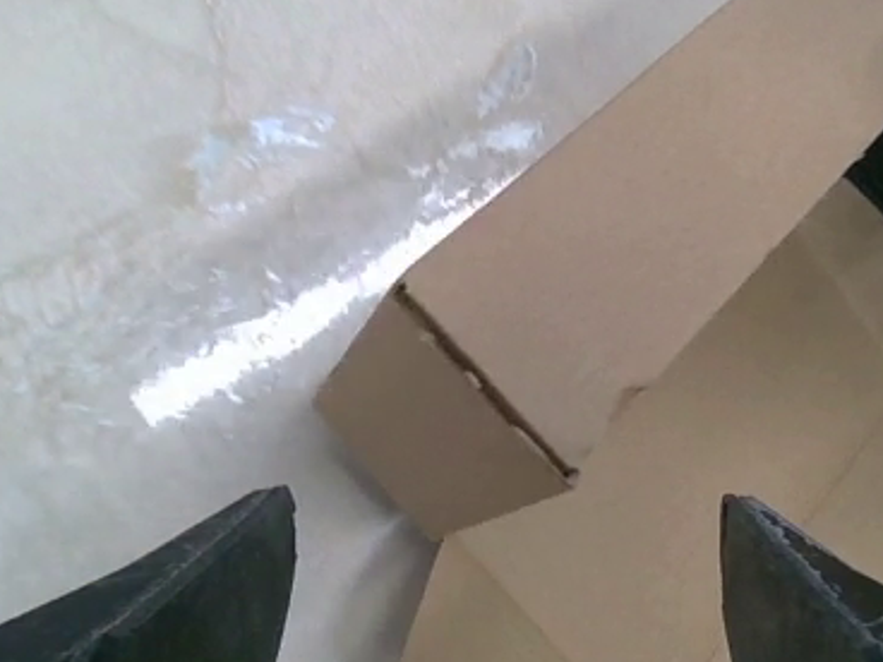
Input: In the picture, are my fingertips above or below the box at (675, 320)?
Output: below
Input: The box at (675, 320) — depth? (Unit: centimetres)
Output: 20.2 cm
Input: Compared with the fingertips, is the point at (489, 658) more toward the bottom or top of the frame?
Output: bottom
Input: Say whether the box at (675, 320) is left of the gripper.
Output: no
